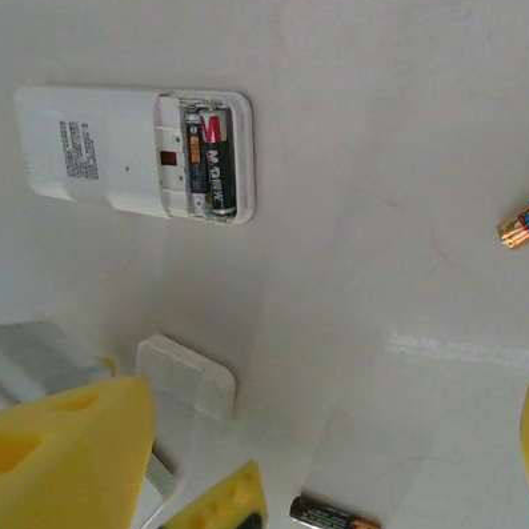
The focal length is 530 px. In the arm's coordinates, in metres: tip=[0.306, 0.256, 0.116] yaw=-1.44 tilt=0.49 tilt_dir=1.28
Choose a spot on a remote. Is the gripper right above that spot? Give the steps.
Remote: at (105, 153)
Spot straight below the gripper: (465, 245)
Error right in the picture ~ -0.150 m
Error up in the picture ~ 0.023 m
Picture right, in the arm's axes = (cos(yaw), sin(yaw)) = (cos(-1.44), sin(-1.44)) = (0.130, -0.991)
Picture up, in the arm's axes = (-sin(yaw), cos(yaw)) = (0.991, 0.130)
Move = error right * picture right + error up * picture up = -0.150 * (0.130, -0.991) + 0.023 * (0.991, 0.130) = (0.003, 0.152) m
Target = tip + move = (0.306, 0.256) + (0.003, 0.152) = (0.309, 0.408) m
Distance to move = sqrt(0.003**2 + 0.152**2) = 0.152 m
Lined up (within 0.02 m)? 0.152 >= 0.02, so no
